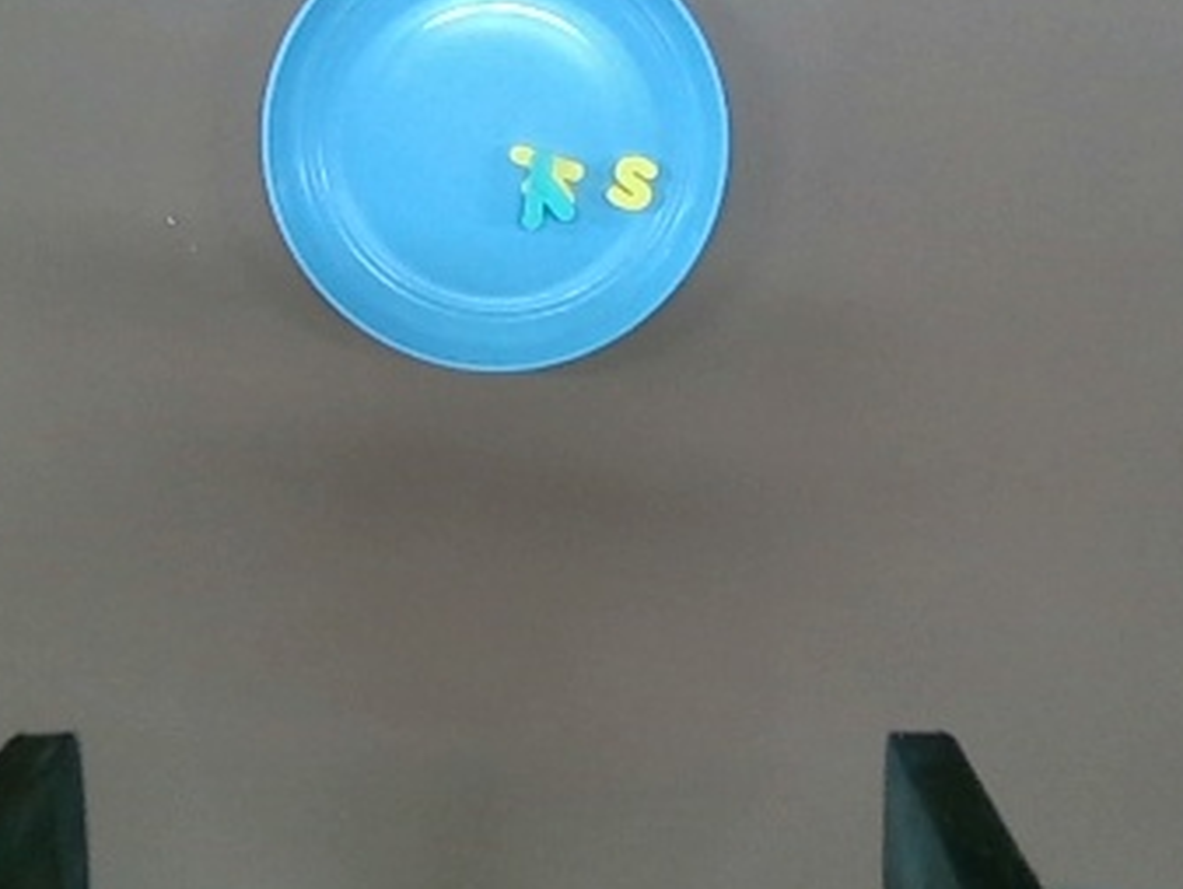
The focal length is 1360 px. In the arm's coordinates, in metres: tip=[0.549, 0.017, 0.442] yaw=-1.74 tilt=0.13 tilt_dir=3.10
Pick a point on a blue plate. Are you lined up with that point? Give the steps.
Blue plate: pixel (498, 103)
Where the gripper would land: (533, 177)
Offset right in the picture ≈ -0.015 m
Offset up in the picture ≈ 0.032 m
Picture right, in the arm's axes = (cos(yaw), sin(yaw)) = (cos(-1.74), sin(-1.74)) = (-0.168, -0.986)
Picture up, in the arm's axes = (-sin(yaw), cos(yaw)) = (0.986, -0.168)
Move = offset right × picture right + offset up × picture up = -0.015 × (-0.168, -0.986) + 0.032 × (0.986, -0.168) = (0.034, 0.009) m
Goal = tip + move = (0.549, 0.017) + (0.034, 0.009) = (0.583, 0.026) m
Length of the move = √(0.034² + 0.009²) = 0.035 m
Lined up (within 0.02 m)? 0.035 ≥ 0.02, so no
